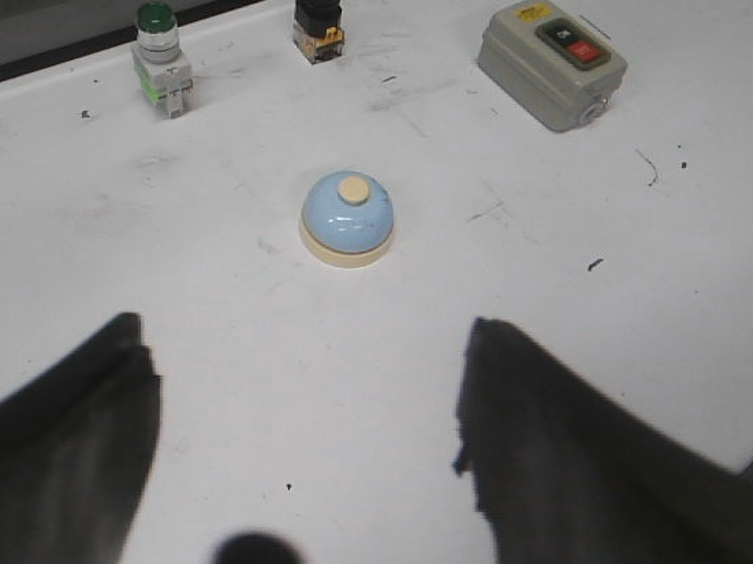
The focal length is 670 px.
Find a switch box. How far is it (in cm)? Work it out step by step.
Location: (539, 52)
Opposite edges: (493, 15), (604, 108)
Span in pixels = √((604 - 493)² + (108 - 15)²) = 145 px
Actual span ≈ 11.0 cm
Distance = focal length · actual span / span in pixels = 670 · 11.0 / 145 = 50.8 cm
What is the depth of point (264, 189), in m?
0.462
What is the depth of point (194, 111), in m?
0.500
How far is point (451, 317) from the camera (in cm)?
41.3
